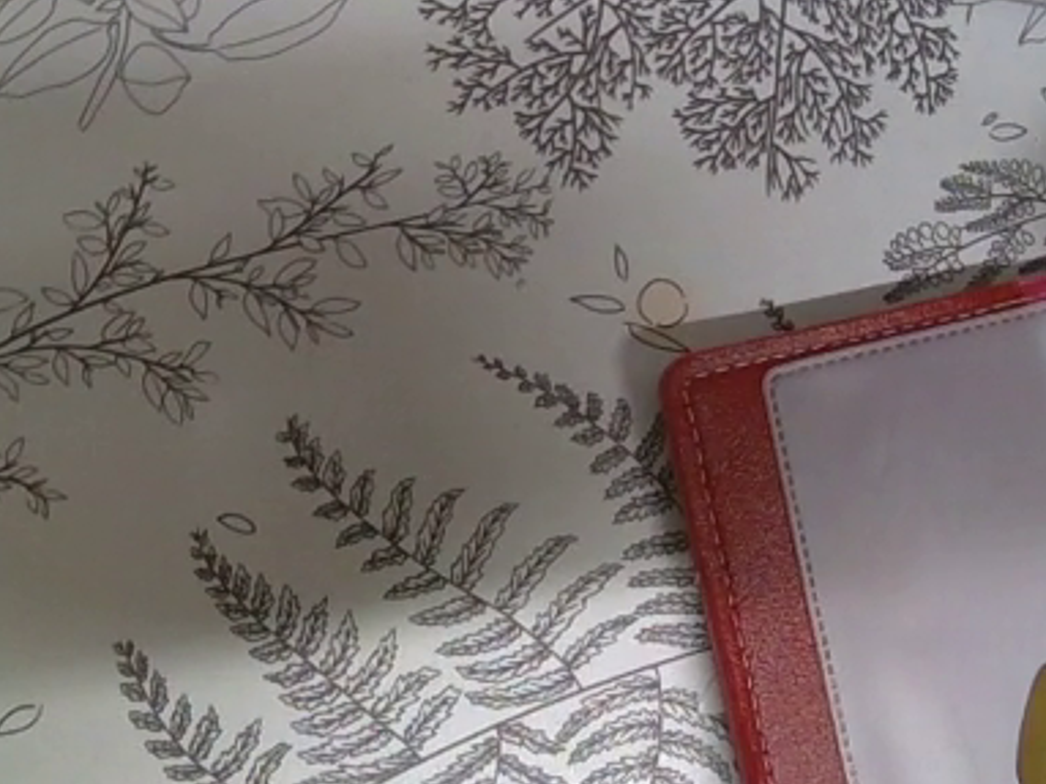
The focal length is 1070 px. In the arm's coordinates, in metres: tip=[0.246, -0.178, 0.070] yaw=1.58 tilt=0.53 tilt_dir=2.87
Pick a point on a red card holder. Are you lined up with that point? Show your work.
Red card holder: pixel (899, 550)
Spot straight below the gripper: (430, 593)
Gap right in the image: about 0.070 m
Gap up in the image: about 0.004 m
Image right, in the arm's axes = (cos(yaw), sin(yaw)) = (cos(1.58), sin(1.58)) = (-0.009, 1.000)
Image up, in the arm's axes = (-sin(yaw), cos(yaw)) = (-1.000, -0.009)
Move = gap right * image right + gap up * image up = 0.070 * (-0.009, 1.000) + 0.004 * (-1.000, -0.009) = (-0.005, 0.070) m
Target = tip + move = (0.246, -0.178) + (-0.005, 0.070) = (0.241, -0.108) m
Distance to move = sqrt((-0.005)^2 + 0.070^2) = 0.070 m
Lined up (within 0.02 m)? 0.070 >= 0.02, so no
